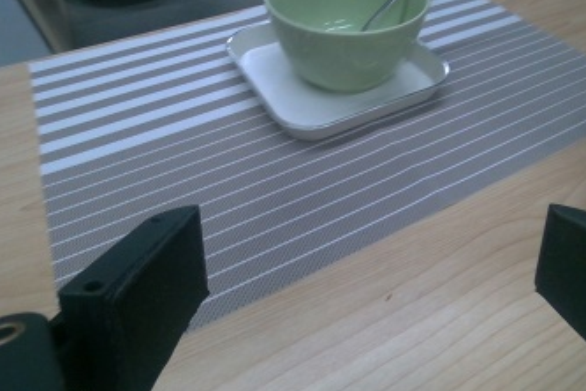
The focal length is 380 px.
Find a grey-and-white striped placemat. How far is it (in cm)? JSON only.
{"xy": [162, 140], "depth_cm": 27.8}
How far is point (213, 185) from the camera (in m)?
0.252
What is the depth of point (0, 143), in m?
0.277
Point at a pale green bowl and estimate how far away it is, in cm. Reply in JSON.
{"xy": [345, 59], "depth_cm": 26.2}
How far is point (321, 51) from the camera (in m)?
0.259
